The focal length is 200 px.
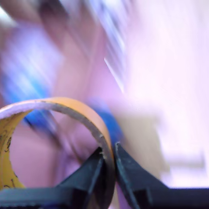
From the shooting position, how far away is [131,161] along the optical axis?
0.10m

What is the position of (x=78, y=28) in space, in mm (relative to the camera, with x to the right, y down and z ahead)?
(-50, -149, 393)

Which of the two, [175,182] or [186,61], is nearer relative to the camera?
[175,182]

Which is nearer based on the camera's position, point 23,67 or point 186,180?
point 186,180

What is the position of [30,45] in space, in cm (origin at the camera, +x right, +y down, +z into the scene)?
(-16.2, -12.9, 43.9)

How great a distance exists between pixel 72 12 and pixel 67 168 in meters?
0.29

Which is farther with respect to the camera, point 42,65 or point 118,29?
point 42,65

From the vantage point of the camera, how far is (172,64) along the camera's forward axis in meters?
0.32

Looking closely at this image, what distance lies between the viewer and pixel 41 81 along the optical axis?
0.41m

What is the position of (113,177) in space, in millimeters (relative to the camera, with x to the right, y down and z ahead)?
(5, 40, 106)

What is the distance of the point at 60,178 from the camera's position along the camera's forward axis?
1.083ft

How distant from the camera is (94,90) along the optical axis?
1.182ft

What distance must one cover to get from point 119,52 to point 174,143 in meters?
0.18

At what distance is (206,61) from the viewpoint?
11.85 inches

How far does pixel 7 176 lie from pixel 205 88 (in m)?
0.28

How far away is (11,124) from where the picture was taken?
13.5cm

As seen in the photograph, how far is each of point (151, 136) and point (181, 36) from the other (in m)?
0.17

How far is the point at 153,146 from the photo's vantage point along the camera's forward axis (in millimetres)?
297

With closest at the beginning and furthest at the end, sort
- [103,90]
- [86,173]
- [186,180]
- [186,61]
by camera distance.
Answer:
[86,173] < [186,180] < [186,61] < [103,90]

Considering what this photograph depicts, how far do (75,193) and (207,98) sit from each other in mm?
281

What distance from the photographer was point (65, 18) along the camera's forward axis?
0.40m

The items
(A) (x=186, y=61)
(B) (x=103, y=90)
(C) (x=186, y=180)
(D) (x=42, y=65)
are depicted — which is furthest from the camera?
(D) (x=42, y=65)

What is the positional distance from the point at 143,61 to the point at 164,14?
89 millimetres
